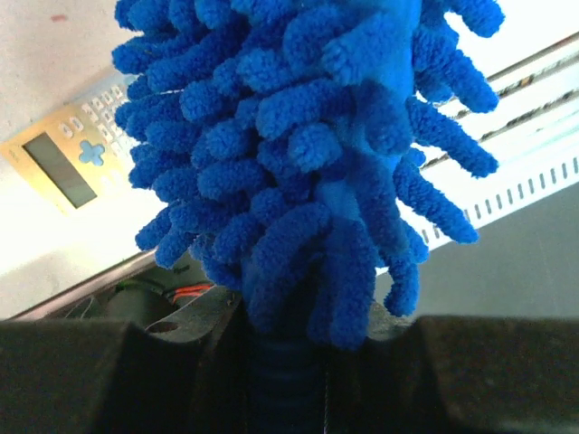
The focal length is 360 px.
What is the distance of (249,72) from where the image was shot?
0.229ft

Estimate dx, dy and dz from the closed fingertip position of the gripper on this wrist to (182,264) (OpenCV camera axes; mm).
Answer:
(-97, 26, 176)

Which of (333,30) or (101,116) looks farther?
(101,116)

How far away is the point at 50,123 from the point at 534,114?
15.84 inches

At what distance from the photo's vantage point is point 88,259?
319 mm

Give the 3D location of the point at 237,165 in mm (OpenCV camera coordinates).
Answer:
(-12, -11, 79)

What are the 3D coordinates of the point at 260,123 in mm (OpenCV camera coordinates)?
(-6, -18, 70)

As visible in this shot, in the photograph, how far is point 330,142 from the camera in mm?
69

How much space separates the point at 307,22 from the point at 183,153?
1.73 inches

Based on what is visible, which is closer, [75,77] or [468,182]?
[75,77]

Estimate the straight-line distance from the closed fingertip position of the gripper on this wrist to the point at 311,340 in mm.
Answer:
66

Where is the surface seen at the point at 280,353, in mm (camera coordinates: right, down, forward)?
(-2, 34, 87)

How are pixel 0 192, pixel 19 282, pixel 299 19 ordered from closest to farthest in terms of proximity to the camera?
pixel 299 19
pixel 0 192
pixel 19 282

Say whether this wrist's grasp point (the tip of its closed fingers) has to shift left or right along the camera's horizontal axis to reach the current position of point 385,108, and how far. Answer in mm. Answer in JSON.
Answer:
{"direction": "right", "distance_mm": 19}

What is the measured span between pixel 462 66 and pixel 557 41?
11.98 inches

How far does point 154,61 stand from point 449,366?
0.295 ft

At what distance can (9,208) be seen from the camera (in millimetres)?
296

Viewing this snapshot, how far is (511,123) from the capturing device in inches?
12.45

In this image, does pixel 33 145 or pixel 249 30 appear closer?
pixel 249 30

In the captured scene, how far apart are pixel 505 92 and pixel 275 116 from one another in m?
0.314

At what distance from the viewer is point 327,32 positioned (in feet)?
0.221

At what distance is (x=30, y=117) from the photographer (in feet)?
0.895

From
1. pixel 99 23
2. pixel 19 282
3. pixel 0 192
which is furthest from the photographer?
pixel 19 282

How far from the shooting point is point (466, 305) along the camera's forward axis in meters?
0.381

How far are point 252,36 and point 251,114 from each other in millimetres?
17

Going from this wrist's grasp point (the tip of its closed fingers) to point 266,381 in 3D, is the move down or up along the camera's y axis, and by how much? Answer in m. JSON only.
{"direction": "down", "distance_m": 0.024}

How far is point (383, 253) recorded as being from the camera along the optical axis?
79mm
